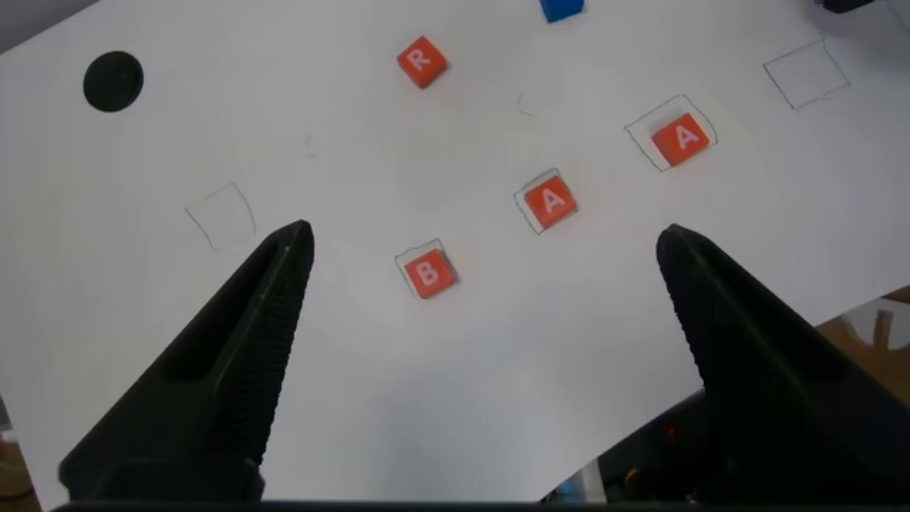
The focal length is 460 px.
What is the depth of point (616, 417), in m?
0.35
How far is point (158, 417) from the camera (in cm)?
7.1
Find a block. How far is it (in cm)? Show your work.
Position in the image: (421, 61)
Endpoints: (408, 46), (436, 77)
Span in the image = √((436 − 408)² + (77 − 46)²) = 42 px
True span ≈ 3.4 cm
Depth = focal length × true span ÷ span in the image = 460 × 3.4 ÷ 42 = 37.2 cm
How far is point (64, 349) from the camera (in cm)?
39.6
